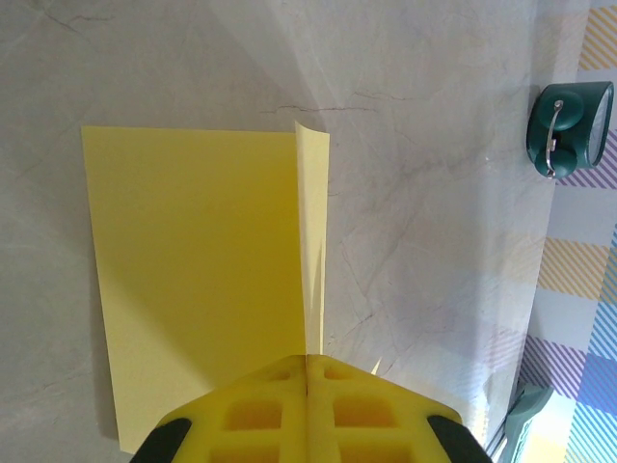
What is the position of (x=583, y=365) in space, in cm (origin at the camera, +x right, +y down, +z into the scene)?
(45.0, 21.2, 60.0)

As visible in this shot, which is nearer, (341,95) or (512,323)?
(341,95)

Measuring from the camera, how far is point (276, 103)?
0.136m

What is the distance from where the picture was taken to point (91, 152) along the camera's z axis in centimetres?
9.4

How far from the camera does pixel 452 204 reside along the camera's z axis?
0.896ft

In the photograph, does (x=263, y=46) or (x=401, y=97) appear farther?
(x=401, y=97)

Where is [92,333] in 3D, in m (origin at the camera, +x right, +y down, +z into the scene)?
(-0.058, 0.027, 0.103)

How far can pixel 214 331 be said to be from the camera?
0.426ft

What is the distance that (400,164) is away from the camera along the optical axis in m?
0.208

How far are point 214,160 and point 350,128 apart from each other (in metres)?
0.075

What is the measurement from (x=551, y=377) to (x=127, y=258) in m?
0.743

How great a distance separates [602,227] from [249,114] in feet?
2.134

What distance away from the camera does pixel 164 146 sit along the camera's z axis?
4.18 inches

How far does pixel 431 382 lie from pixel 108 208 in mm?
292

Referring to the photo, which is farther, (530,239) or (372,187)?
(530,239)

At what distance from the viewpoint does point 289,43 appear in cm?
13.5

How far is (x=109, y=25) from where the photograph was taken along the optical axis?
0.092 metres

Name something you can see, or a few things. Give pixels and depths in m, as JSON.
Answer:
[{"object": "paper", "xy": [193, 271], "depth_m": 0.120}]
